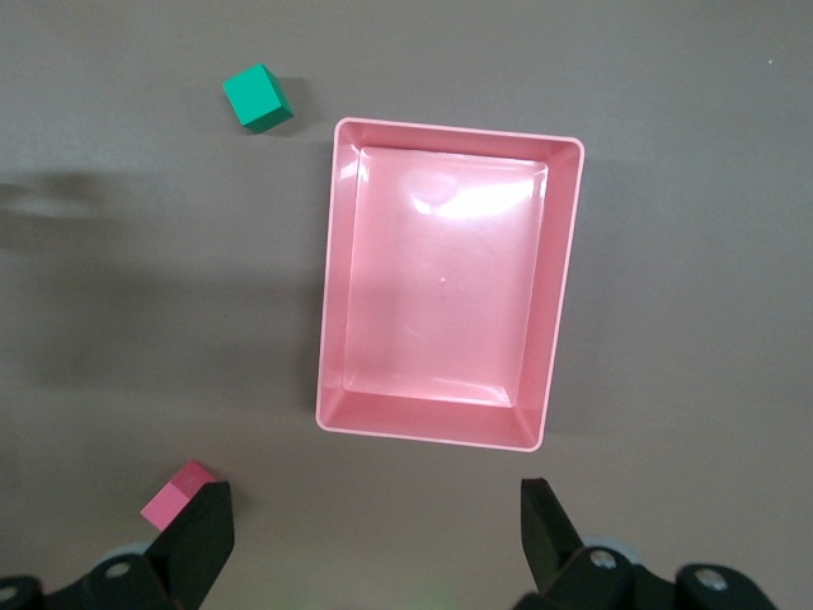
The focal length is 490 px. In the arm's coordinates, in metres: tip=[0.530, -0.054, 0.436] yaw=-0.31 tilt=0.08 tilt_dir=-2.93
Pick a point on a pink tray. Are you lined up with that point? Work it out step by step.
Pink tray: at (452, 219)
Where the gripper would land: (422, 299)
Gap right in the picture ≈ 0.037 m
Gap up in the picture ≈ 0.096 m
Picture right, in the arm's axes = (cos(yaw), sin(yaw)) = (cos(-0.31), sin(-0.31)) = (0.952, -0.305)
Picture up, in the arm's axes = (-sin(yaw), cos(yaw)) = (0.305, 0.952)
Move = gap right × picture right + gap up × picture up = 0.037 × (0.952, -0.305) + 0.096 × (0.305, 0.952) = (0.065, 0.080) m
Goal = tip + move = (0.530, -0.054) + (0.065, 0.080) = (0.595, 0.026) m
Distance to move = √(0.065² + 0.080²) = 0.103 m
Lined up (within 0.02 m)? 0.103 ≥ 0.02, so no
